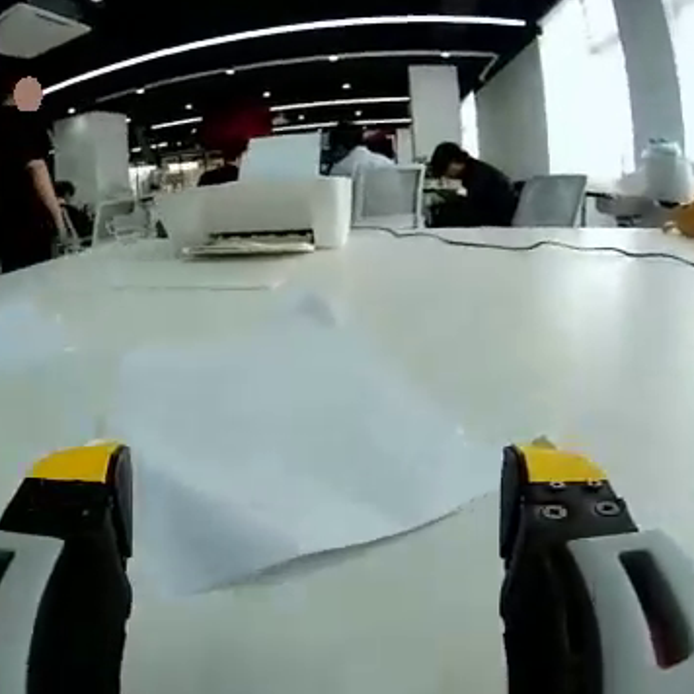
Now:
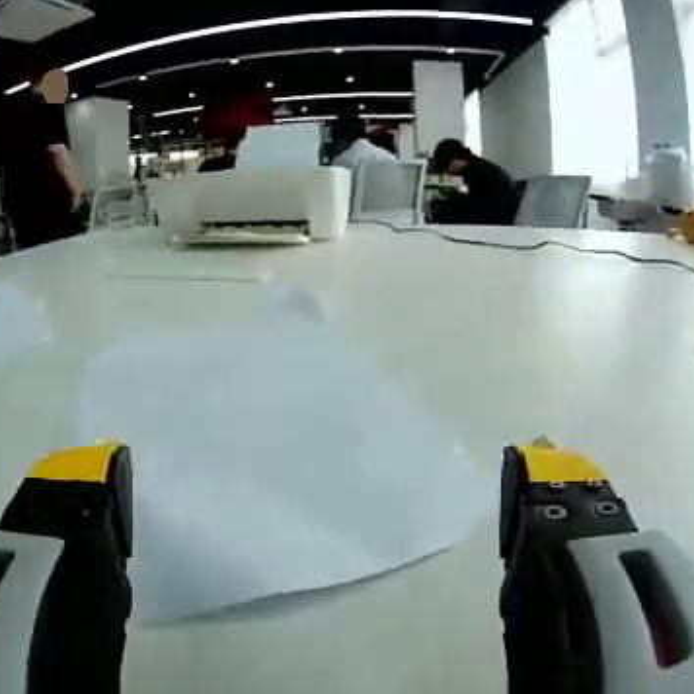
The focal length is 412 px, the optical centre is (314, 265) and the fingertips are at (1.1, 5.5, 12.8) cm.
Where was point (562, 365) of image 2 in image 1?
[562, 362]
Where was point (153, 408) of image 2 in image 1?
[176, 409]
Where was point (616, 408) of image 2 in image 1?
[616, 403]
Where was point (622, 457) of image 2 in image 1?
[624, 453]
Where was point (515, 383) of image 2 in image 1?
[515, 381]
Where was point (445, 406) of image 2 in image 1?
[448, 397]
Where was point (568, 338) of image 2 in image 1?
[567, 335]
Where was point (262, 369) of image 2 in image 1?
[278, 370]
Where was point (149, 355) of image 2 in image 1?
[169, 361]
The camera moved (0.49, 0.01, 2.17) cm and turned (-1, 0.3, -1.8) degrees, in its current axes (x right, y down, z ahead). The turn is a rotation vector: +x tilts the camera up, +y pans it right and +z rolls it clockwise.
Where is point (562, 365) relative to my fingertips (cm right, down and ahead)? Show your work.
Same point in image 1: (562, 362)
Lens distortion: too large to triangulate
Estimated depth ≈ 24.7 cm
Right of the camera ≈ 17.5 cm
Down from the camera ≈ 7.1 cm
From the fingertips = (right, down, depth) - fingertips = (17.5, 7.1, 24.7) - (1.1, 5.5, 12.8) = (16.4, 1.6, 11.9) cm
Between the fingers? no
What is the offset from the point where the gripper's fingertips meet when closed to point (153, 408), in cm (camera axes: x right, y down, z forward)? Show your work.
Same point in image 1: (176, 409)
Lens distortion: too large to triangulate
Estimated depth ≈ 22.2 cm
Right of the camera ≈ -9.7 cm
Down from the camera ≈ 8.5 cm
From the fingertips = (right, down, depth) - fingertips = (-9.7, 8.5, 22.2) - (1.1, 5.5, 12.8) = (-10.8, 3.0, 9.4) cm
Between the fingers? no
